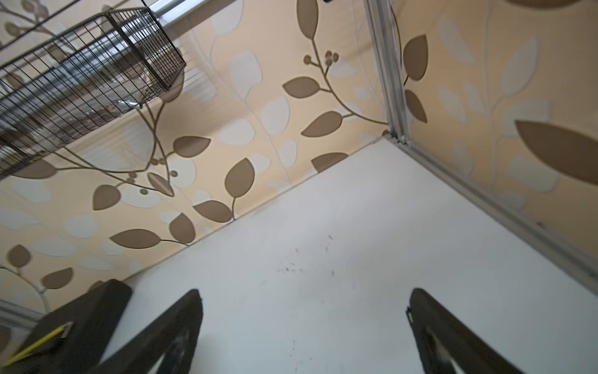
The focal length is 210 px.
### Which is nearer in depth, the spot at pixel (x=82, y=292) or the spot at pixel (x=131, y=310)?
That's the spot at pixel (x=131, y=310).

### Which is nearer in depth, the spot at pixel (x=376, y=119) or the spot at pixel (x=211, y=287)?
That's the spot at pixel (x=211, y=287).

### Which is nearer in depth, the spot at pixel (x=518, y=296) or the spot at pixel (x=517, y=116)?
That's the spot at pixel (x=518, y=296).

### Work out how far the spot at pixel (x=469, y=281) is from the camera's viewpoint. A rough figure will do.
It's about 0.26 m away.

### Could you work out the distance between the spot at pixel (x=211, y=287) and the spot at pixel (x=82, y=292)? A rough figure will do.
Just about 0.51 m.

